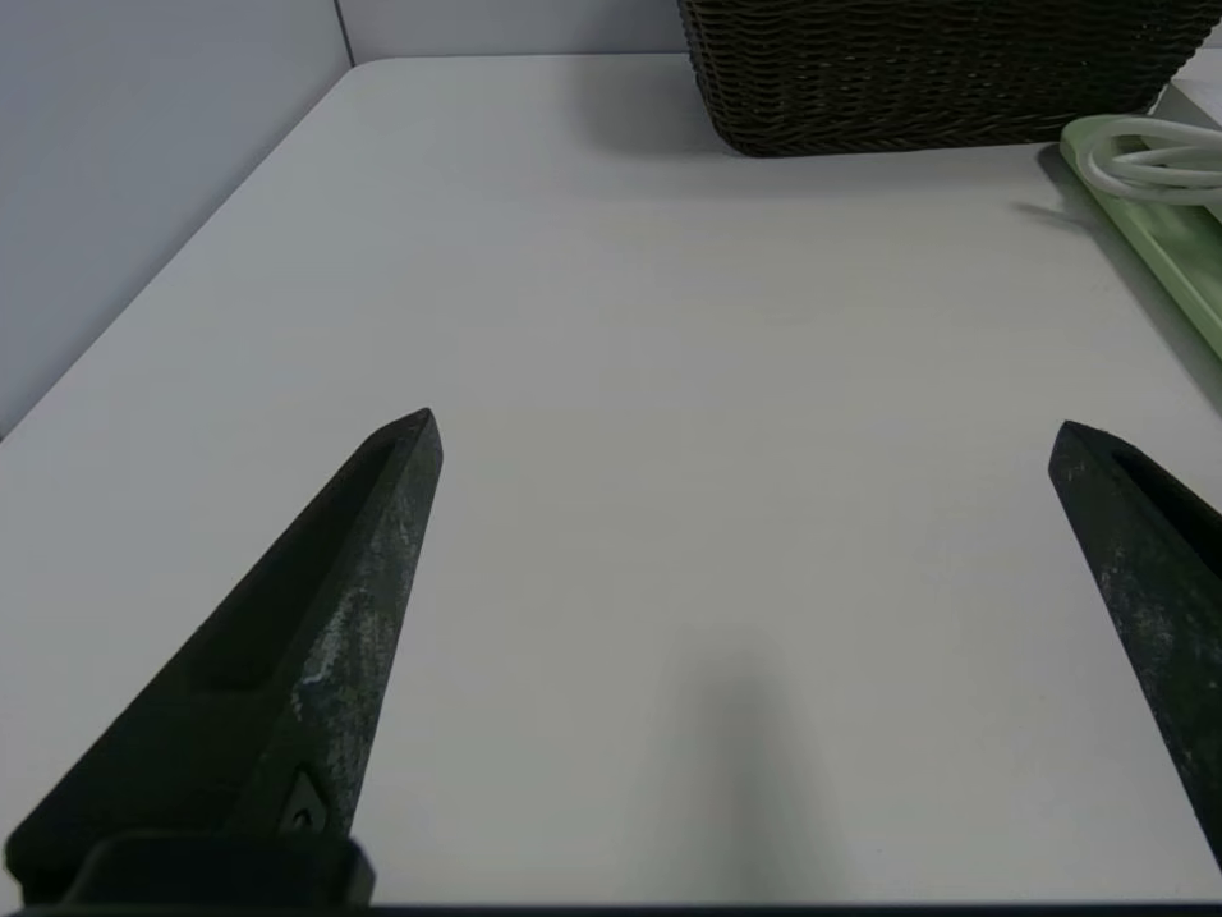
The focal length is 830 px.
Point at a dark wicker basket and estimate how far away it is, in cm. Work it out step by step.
Position in the image: (831, 74)
Edge pixels: (697, 78), (1170, 78)
Size in pixels = 1170 - 697 = 473 px
Actual size ≈ 24.1 cm
Depth = focal length × actual size / size in pixels = 830 × 24.1 / 473 = 42.3 cm
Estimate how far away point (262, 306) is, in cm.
33.9
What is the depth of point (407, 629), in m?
0.217
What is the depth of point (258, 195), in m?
0.418
